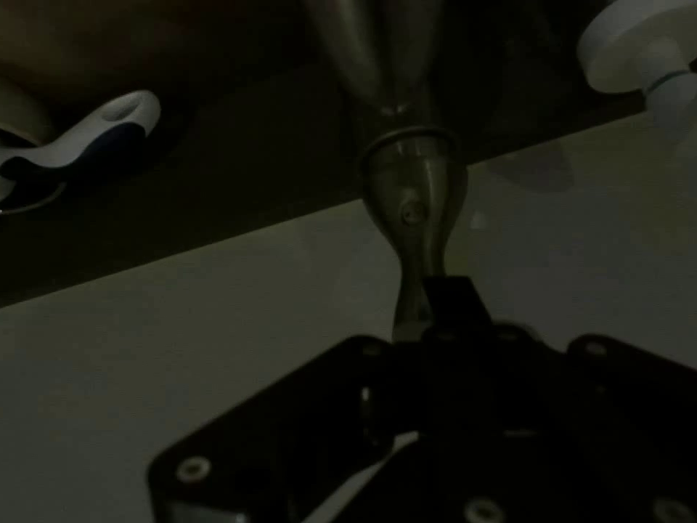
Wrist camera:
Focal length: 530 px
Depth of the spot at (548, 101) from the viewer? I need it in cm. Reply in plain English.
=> Looking through the camera, the spot at (548, 101) is about 33 centimeters away.
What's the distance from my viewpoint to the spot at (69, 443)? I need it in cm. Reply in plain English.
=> The distance from the camera to the spot at (69, 443) is 38 centimeters.
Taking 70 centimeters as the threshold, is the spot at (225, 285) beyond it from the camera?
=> No
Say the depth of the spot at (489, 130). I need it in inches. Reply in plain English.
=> From the viewpoint of this photo, the spot at (489, 130) is 13 inches away.
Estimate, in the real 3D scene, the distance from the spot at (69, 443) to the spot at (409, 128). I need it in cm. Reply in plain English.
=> The vector from the spot at (69, 443) to the spot at (409, 128) has a length of 33 centimeters.
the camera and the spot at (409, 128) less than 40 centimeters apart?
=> Yes
